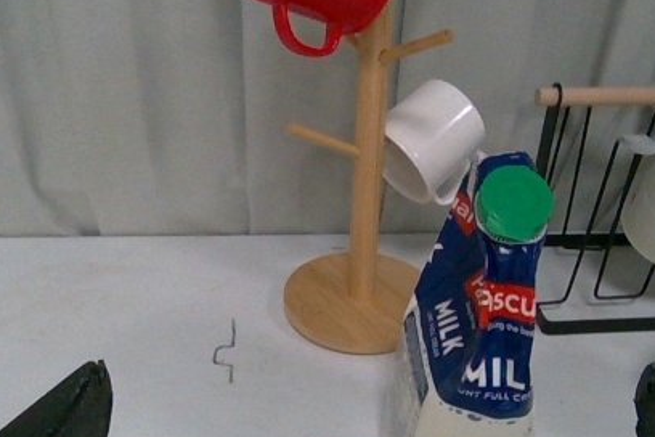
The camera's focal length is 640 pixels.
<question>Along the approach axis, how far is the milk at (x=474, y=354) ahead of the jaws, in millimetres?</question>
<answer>132 millimetres</answer>
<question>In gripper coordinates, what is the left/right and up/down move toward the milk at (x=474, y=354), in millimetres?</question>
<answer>right 64 millimetres; down 111 millimetres</answer>
